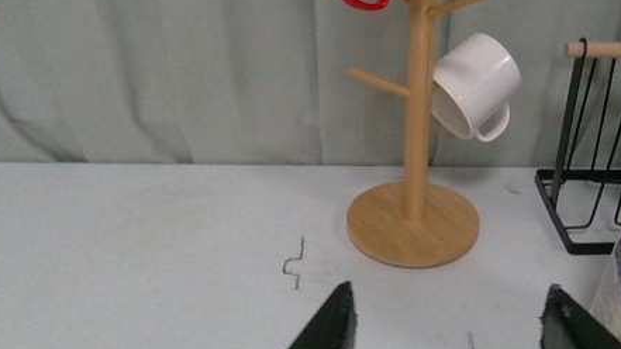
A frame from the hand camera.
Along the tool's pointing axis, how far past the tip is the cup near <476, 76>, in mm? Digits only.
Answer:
365
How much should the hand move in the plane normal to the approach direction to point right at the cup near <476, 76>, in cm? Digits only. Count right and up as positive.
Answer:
6.6, -9.6
